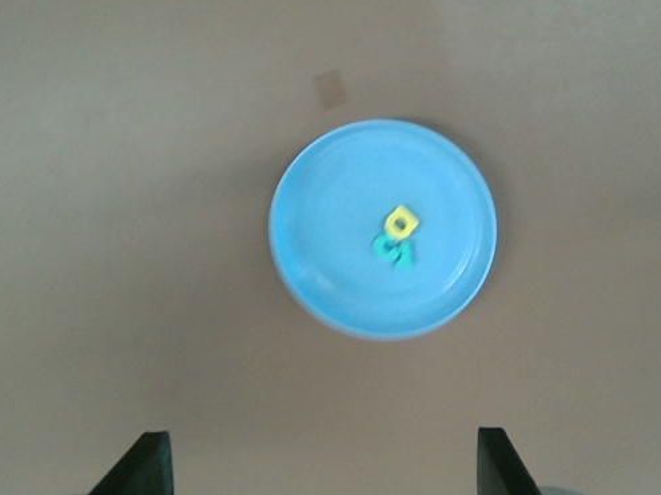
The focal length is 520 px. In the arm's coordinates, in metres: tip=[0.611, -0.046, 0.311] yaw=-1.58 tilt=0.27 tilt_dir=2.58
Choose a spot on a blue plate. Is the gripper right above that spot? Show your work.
Blue plate: pixel (370, 283)
Going straight down, the gripper lands at: (398, 206)
Offset right in the picture ≈ -0.026 m
Offset up in the picture ≈ -0.074 m
Picture right, in the arm's axes = (cos(yaw), sin(yaw)) = (cos(-1.58), sin(-1.58)) = (-0.009, -1.000)
Picture up, in the arm's axes = (-sin(yaw), cos(yaw)) = (1.000, -0.009)
Move = offset right × picture right + offset up × picture up = -0.026 × (-0.009, -1.000) + (-0.074) × (1.000, -0.009) = (-0.074, 0.027) m
New position = tip + move = (0.611, -0.046) + (-0.074, 0.027) = (0.537, -0.019) m
Distance to move = √((-0.074)² + 0.027²) = 0.079 m
Lined up (within 0.02 m)? 0.079 ≥ 0.02, so no
